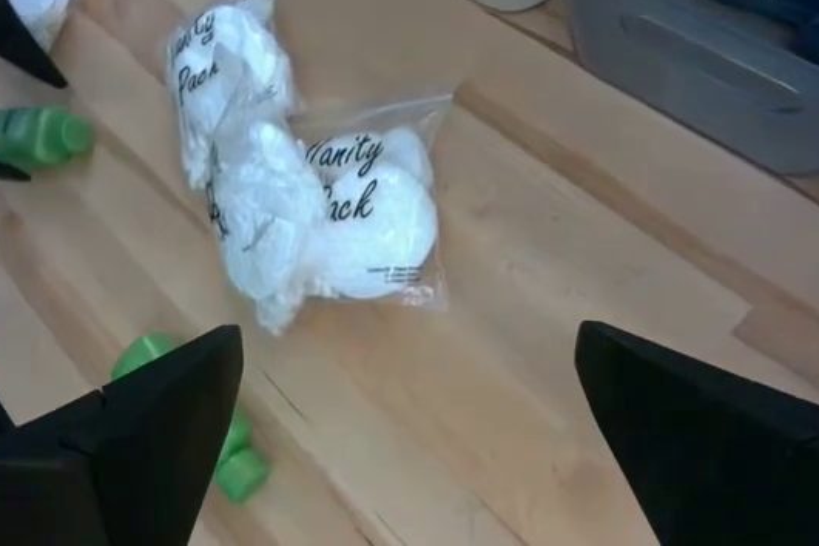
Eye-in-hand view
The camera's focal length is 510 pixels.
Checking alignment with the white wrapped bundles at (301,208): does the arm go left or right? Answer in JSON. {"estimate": "left"}
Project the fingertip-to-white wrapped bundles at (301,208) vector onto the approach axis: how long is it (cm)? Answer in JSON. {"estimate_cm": 10.7}
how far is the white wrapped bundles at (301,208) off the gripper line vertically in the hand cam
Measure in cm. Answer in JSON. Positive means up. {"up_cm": 0.5}
